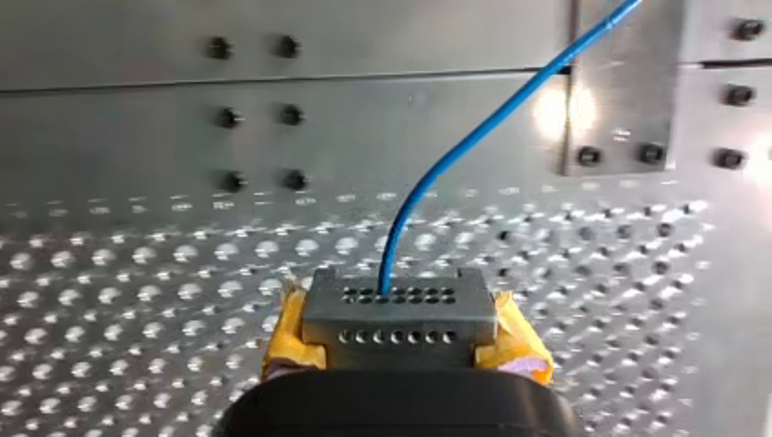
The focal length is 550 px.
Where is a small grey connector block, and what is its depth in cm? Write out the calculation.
Pixel: (416, 328)
Endpoints: (302, 320), (494, 318)
Apparent size = √((494 − 302)² + (320 − 318)²) = 192 px
Real size ≈ 4.1 cm
Depth = focal length × real size ÷ apparent size = 550 × 4.1 ÷ 192 = 11.7 cm
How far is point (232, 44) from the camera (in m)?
0.250
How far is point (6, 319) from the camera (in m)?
0.279
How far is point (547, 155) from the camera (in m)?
0.267
